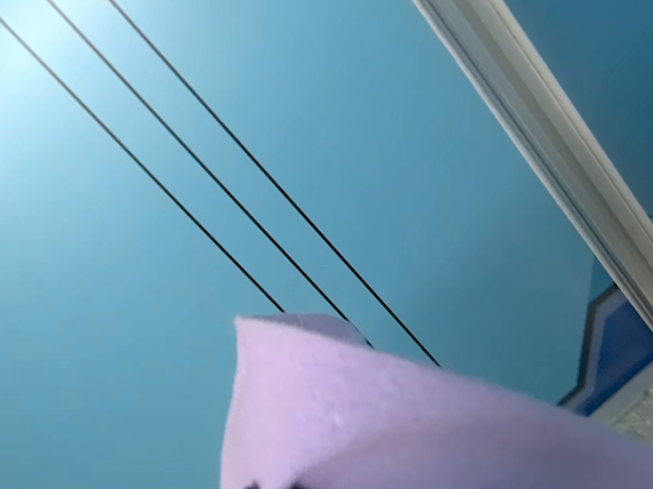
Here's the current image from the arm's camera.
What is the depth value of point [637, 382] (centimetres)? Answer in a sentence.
The distance from the camera to point [637, 382] is 56.9 cm.
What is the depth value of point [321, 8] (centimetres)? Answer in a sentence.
The distance from the camera to point [321, 8] is 42.1 cm.
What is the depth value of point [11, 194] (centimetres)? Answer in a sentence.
The distance from the camera to point [11, 194] is 40.7 cm.
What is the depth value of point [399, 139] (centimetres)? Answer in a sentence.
The distance from the camera to point [399, 139] is 46.5 cm.
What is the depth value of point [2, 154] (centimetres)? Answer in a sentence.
The distance from the camera to point [2, 154] is 39.7 cm.
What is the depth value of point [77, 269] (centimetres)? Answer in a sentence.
The distance from the camera to point [77, 269] is 43.6 cm.
